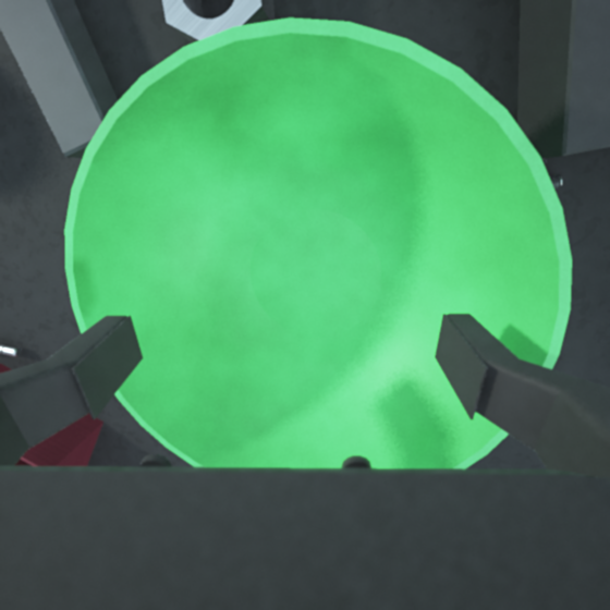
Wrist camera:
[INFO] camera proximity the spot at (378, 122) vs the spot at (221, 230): The spot at (378, 122).
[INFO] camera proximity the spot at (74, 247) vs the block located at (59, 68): The spot at (74, 247).
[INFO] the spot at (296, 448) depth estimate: 161 mm.
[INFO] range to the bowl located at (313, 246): 163 mm.
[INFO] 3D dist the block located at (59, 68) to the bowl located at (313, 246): 134 mm.
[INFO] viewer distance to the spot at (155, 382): 152 mm.
